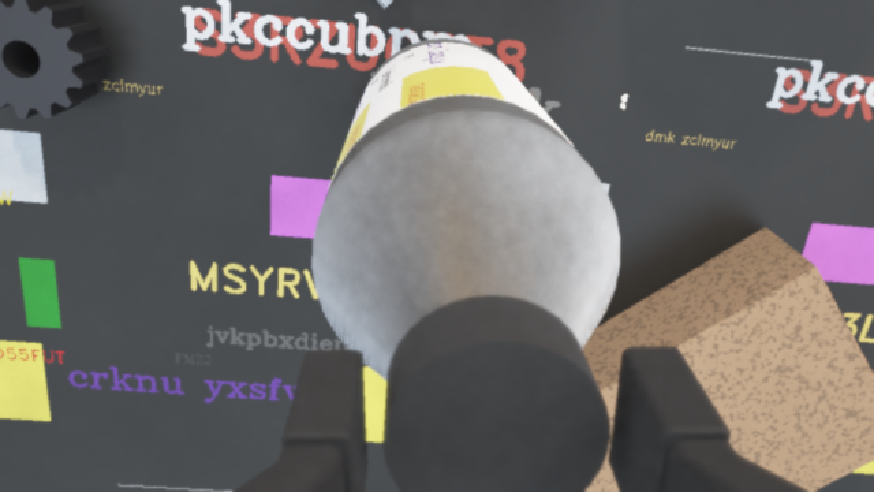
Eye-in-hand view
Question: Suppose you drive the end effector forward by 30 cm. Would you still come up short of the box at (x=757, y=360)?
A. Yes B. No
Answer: B.

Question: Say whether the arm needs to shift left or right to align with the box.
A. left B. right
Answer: B.

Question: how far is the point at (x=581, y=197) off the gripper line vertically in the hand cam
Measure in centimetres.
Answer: 1.8 cm up.

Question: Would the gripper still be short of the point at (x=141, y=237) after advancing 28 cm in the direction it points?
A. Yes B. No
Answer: B.

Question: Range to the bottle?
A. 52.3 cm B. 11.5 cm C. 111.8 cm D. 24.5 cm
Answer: B.

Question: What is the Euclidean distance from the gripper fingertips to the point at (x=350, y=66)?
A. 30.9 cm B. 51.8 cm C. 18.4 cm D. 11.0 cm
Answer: C.

